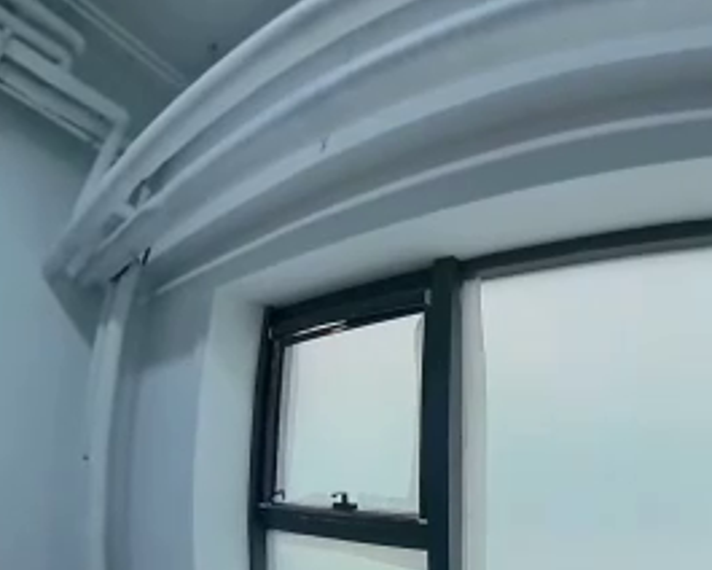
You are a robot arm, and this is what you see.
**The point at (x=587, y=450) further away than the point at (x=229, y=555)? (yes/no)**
no

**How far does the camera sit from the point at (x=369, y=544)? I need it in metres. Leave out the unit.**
1.25

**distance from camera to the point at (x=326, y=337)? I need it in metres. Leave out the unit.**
1.74

